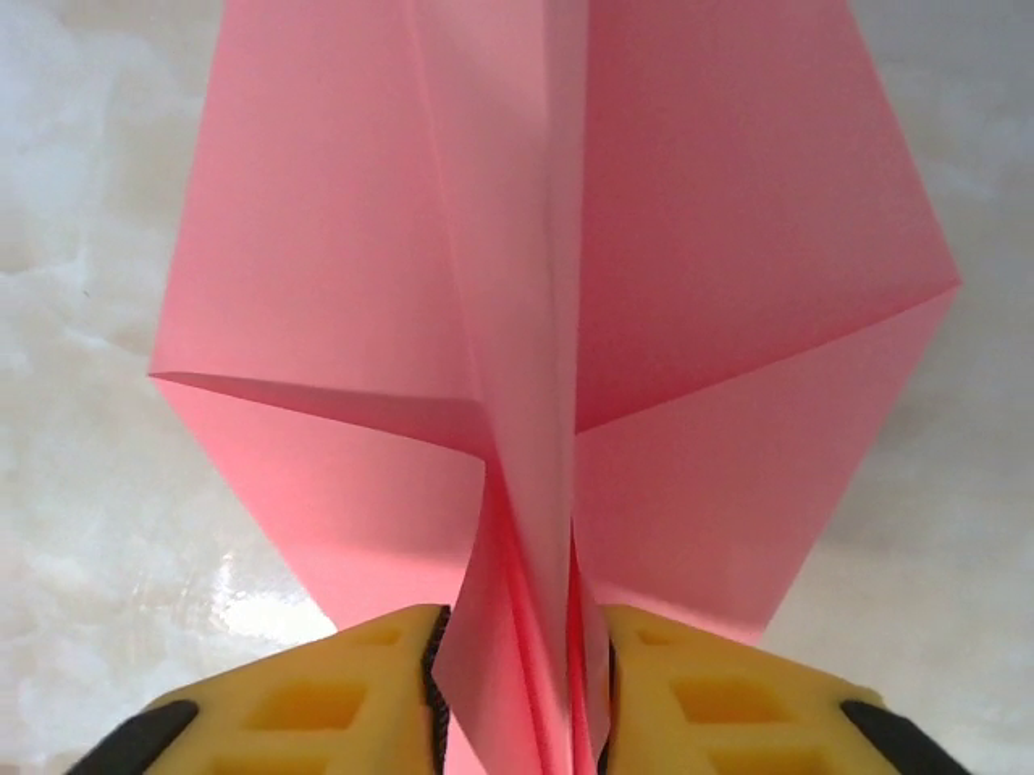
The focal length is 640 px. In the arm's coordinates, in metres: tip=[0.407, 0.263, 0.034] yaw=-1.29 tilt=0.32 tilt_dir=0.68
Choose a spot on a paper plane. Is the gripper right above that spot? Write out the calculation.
Paper plane: pixel (727, 242)
Where the gripper would land: (537, 564)
Error right in the image ≈ 0.031 m
Error up in the image ≈ 0.057 m
Image right, in the arm's axes = (cos(yaw), sin(yaw)) = (cos(-1.29), sin(-1.29)) = (0.277, -0.961)
Image up, in the arm's axes = (-sin(yaw), cos(yaw)) = (0.961, 0.277)
Move = error right × image right + error up × image up = 0.031 × (0.277, -0.961) + 0.057 × (0.961, 0.277) = (0.063, -0.014) m
Goal = tip + move = (0.407, 0.263) + (0.063, -0.014) = (0.470, 0.249) m
Distance to move = √(0.063² + (-0.014)²) = 0.065 m
Lined up (within 0.02 m)? 0.065 ≥ 0.02, so no
